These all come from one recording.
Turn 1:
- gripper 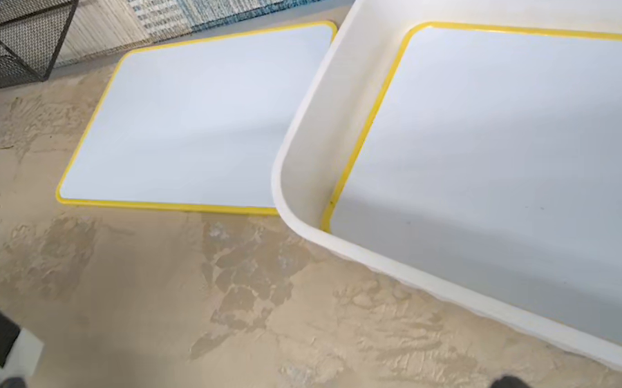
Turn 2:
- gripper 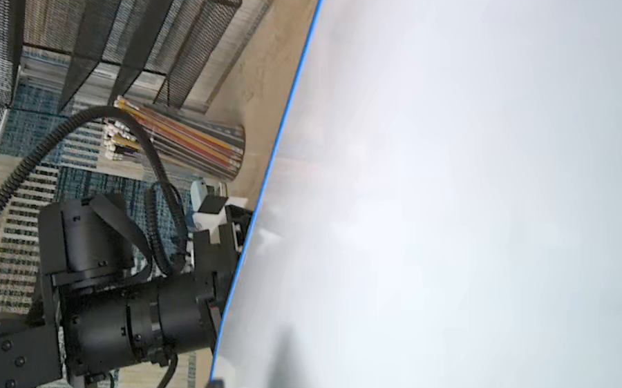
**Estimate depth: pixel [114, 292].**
about 35.5 centimetres

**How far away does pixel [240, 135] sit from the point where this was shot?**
about 69.2 centimetres

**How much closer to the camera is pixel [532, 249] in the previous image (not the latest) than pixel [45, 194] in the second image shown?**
43.9 centimetres

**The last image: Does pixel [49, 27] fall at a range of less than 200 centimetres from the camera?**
yes

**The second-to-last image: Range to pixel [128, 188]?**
about 47.1 centimetres

